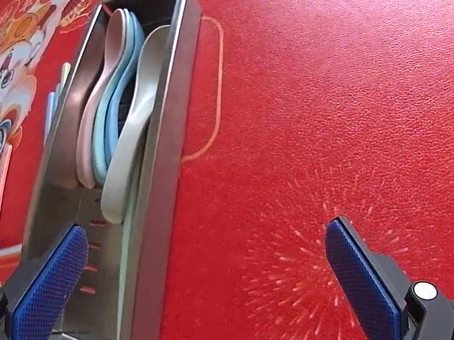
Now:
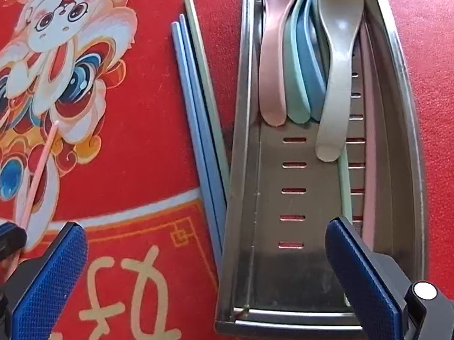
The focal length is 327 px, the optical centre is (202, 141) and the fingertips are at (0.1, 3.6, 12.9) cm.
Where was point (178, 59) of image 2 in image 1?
[45, 127]
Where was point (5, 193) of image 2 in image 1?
out of view
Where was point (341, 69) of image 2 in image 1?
[128, 135]
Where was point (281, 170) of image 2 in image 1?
[89, 227]
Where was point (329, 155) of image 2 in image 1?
[112, 218]
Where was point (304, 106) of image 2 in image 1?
[98, 171]
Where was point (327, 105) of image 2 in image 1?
[109, 171]
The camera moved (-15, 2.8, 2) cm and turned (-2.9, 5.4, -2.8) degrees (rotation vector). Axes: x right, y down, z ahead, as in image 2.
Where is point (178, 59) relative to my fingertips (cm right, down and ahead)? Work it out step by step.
In image 1: (45, 127)
Lens distortion: too large to triangulate
Depth by eye ≈ 23.8 cm
Right of the camera = (x - centre x) * depth / focal length = (178 - 202) * 23.8 / 327 = -1.7 cm
Down from the camera = (y - centre y) * depth / focal length = (59 - 141) * 23.8 / 327 = -6.0 cm
From the fingertips = (right, down, depth) - fingertips = (-1.7, -6.0, 23.8) - (0.1, 3.6, 12.9) = (-1.8, -9.6, 10.9) cm
Is that point where the fingertips would close? no
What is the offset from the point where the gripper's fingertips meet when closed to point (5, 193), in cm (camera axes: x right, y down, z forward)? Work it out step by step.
In image 1: out of view, so can't triangulate
Depth by eye ≈ 25.2 cm
Right of the camera ≈ -17.7 cm
Down from the camera ≈ 4.7 cm
From the fingertips = (right, down, depth) - fingertips = (-17.7, 4.7, 25.2) - (0.1, 3.6, 12.9) = (-17.8, 1.1, 12.3) cm
Is that point where the fingertips would close? no
